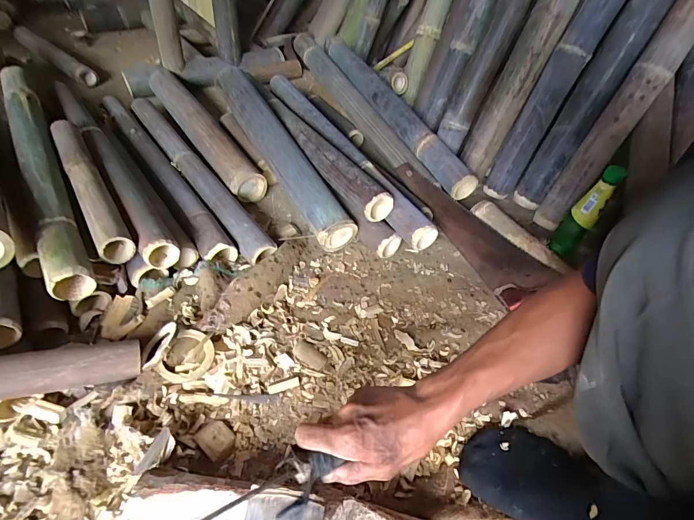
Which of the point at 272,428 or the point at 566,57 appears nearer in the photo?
the point at 272,428

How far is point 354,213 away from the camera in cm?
73.5

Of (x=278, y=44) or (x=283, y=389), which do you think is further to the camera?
(x=278, y=44)

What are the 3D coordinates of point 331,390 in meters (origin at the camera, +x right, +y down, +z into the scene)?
(-0.023, 0.190, 0.547)

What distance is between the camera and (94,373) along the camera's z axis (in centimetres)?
47.9

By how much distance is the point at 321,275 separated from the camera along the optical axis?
69.6cm

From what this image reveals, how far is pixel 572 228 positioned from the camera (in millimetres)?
733

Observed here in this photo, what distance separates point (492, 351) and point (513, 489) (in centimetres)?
19.7

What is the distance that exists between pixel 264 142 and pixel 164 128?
10.80 inches

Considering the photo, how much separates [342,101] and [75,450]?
912 millimetres

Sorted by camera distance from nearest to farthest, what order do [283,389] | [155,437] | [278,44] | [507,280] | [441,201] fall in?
[155,437] → [283,389] → [507,280] → [441,201] → [278,44]

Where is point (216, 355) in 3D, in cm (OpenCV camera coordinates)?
(-19.0, 13.9, 54.8)

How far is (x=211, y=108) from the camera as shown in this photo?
114.7 centimetres

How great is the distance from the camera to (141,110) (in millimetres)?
952

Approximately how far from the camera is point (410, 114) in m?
0.871

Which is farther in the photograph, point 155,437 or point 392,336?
point 392,336

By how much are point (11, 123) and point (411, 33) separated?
131.0 centimetres

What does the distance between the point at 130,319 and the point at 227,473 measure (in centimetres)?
28.4

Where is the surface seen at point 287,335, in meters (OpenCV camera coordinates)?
(-0.094, 0.118, 0.594)

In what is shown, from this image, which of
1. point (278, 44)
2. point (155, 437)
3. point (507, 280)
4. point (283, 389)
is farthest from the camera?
point (278, 44)

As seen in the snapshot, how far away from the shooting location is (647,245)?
0.227m

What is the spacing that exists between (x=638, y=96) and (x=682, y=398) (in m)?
0.657

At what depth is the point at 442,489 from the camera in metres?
0.466
